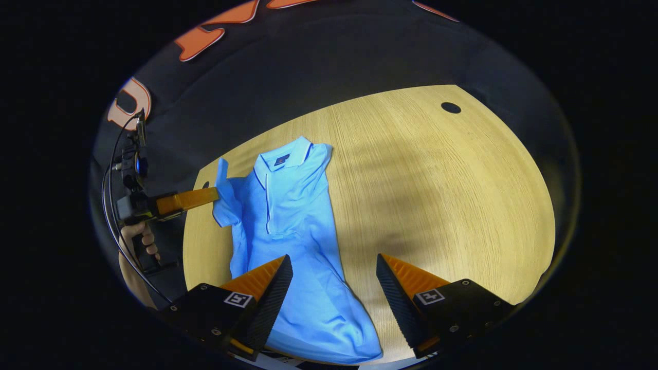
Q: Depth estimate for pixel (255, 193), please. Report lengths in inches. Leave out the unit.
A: 13.8
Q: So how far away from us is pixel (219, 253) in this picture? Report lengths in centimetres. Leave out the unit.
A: 31.0
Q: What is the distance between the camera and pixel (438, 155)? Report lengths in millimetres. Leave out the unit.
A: 241
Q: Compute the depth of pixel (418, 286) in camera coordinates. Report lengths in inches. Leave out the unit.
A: 2.9
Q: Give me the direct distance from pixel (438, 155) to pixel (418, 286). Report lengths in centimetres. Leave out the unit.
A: 25.7
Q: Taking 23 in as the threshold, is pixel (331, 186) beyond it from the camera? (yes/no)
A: No
